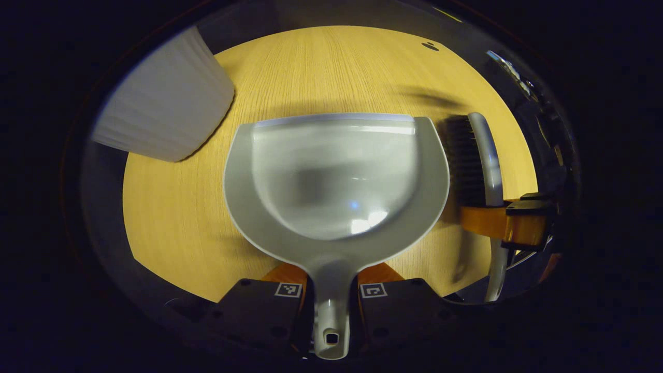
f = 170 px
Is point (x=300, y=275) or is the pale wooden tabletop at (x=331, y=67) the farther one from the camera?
The pale wooden tabletop at (x=331, y=67) is further away.

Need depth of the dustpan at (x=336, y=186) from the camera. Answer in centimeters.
15 cm or so.

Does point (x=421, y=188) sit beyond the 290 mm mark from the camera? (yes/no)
no

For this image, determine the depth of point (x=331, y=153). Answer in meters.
About 0.15 m from the camera.

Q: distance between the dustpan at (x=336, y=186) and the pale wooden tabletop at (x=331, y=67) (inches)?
roughly 7 in

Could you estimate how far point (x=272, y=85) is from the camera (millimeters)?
Close to 163 mm.

